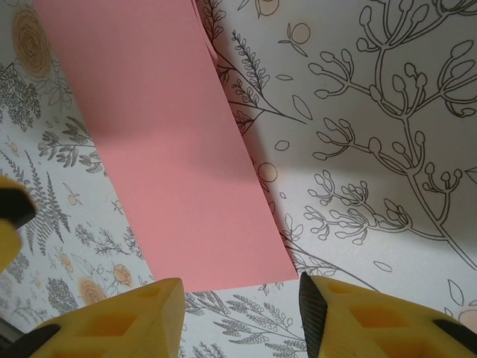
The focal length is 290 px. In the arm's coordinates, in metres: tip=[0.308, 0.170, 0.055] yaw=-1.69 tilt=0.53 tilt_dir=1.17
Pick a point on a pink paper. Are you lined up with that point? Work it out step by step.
Pink paper: at (135, 57)
Where the gripper would land: (291, 233)
Error right in the image: about -0.080 m
Error up in the image: about 0.077 m
Image right, in the arm's axes = (cos(yaw), sin(yaw)) = (cos(-1.69), sin(-1.69)) = (-0.119, -0.993)
Image up, in the arm's axes = (-sin(yaw), cos(yaw)) = (0.993, -0.119)
Move = error right * image right + error up * image up = -0.080 * (-0.119, -0.993) + 0.077 * (0.993, -0.119) = (0.086, 0.070) m
Goal = tip + move = (0.308, 0.170) + (0.086, 0.070) = (0.394, 0.240) m
Length of the move = sqrt(0.086^2 + 0.070^2) = 0.111 m
Lined up (within 0.02 m)? 0.111 >= 0.02, so no
